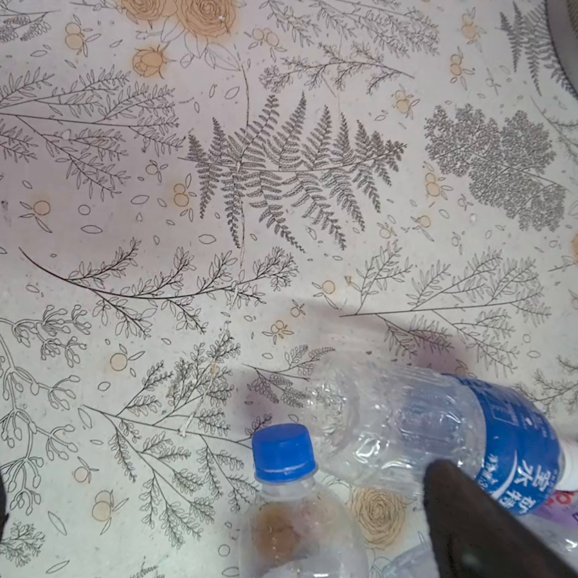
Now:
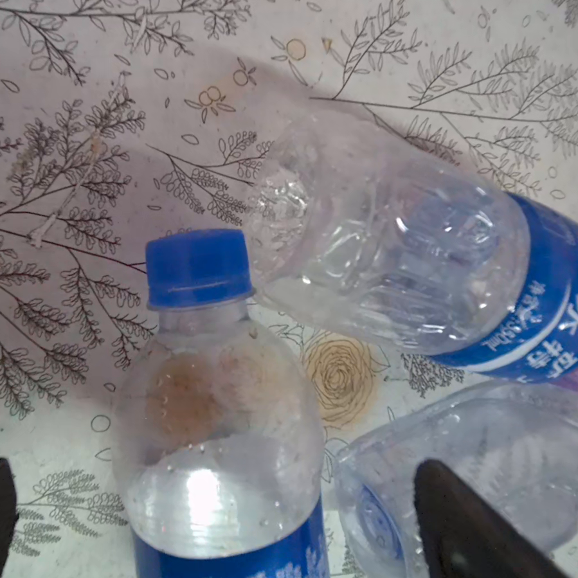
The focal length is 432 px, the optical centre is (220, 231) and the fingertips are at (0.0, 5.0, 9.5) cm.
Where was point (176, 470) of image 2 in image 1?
out of view
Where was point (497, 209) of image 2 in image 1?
[461, 409]
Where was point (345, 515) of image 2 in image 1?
out of view
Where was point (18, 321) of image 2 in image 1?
[174, 484]
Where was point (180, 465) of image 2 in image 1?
out of view
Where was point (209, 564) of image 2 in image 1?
out of view
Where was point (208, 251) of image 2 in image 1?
[290, 447]
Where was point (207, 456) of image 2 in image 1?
[293, 572]
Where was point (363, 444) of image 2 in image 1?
[400, 562]
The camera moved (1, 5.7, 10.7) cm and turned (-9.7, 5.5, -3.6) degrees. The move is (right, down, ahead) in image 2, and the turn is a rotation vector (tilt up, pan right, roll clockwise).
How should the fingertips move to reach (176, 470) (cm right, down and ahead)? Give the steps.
Match in image 1: out of view, so can't triangulate
Depth ≈ 10.4 cm
Right of the camera ≈ -1.1 cm
Down from the camera ≈ 5.4 cm
From the fingertips = (right, down, depth) - fingertips = (-1.1, 5.4, 10.4) - (0.0, 5.0, 9.5) = (-1.1, 0.4, 0.9) cm
Would closing now pinch that exact spot? maybe
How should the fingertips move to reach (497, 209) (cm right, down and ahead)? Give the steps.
Match in image 1: (461, 409)
Lens distortion: small, but non-square pixels can throw off triangulation
Depth ≈ 13.4 cm
Right of the camera = (x - centre x) * depth / focal length = (497 - 220) * 13.4 / 432 = 8.6 cm
Down from the camera = (y - centre y) * depth / focal length = (209 - 231) * 13.4 / 432 = -0.7 cm
From the fingertips = (right, down, depth) - fingertips = (8.6, -0.7, 13.4) - (0.0, 5.0, 9.5) = (8.6, -5.7, 3.9) cm
Would closing now pinch that exact spot? no
